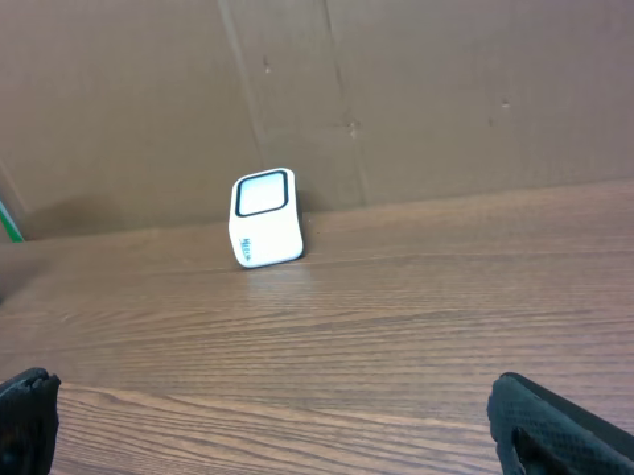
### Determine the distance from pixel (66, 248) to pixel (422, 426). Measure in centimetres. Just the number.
76.0

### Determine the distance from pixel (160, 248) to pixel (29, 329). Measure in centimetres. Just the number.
21.9

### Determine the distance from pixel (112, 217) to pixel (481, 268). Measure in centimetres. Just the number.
68.9

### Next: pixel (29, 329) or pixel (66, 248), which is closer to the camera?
pixel (29, 329)

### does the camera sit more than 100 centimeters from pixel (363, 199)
no

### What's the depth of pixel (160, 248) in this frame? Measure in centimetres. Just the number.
68.6

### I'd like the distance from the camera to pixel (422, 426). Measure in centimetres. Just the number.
29.5

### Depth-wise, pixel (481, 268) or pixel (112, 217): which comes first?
pixel (481, 268)

